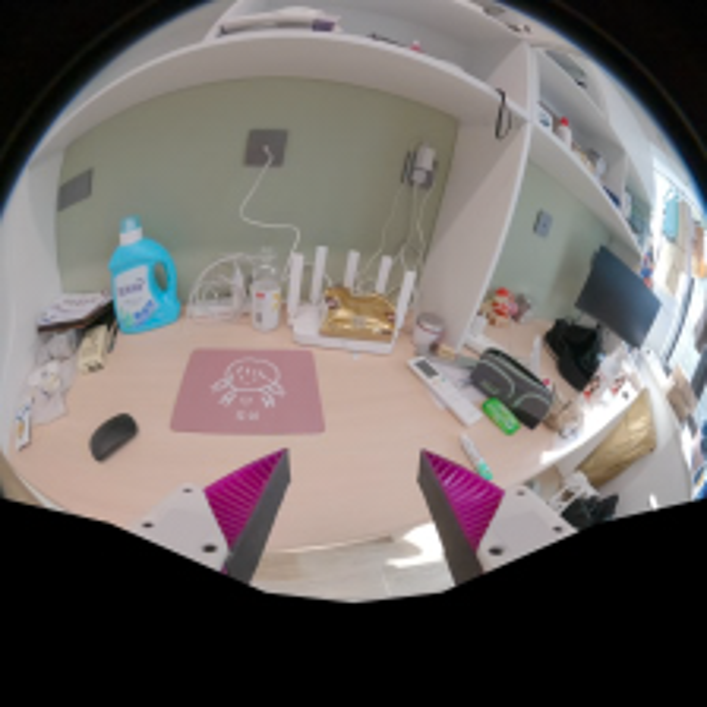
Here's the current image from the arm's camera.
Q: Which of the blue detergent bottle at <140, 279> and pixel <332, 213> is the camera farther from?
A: Pixel <332, 213>
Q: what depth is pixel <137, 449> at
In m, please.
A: 0.307 meters
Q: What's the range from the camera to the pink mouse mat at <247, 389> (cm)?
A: 46.3 centimeters
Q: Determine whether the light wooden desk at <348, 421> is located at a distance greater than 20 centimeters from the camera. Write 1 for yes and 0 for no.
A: 1
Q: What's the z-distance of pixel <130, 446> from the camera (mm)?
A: 306 millimeters
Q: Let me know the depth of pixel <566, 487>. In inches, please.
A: 46.5 inches
